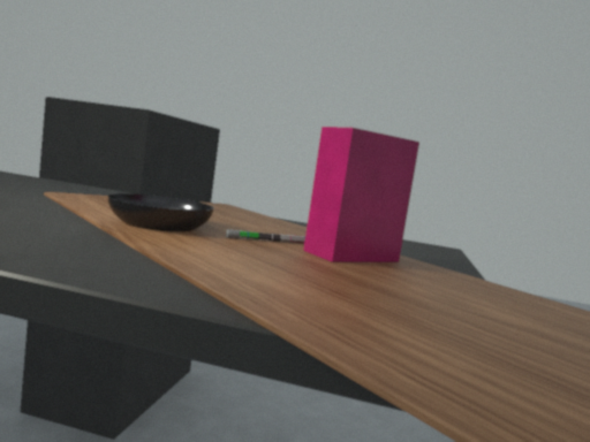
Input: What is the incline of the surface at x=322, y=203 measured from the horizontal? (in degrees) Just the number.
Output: 90
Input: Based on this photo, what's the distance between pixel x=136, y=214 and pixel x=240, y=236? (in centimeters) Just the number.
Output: 10.5
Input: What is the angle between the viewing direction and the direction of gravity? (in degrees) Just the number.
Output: 83
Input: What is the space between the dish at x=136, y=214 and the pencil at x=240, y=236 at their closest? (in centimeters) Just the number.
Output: 2.6
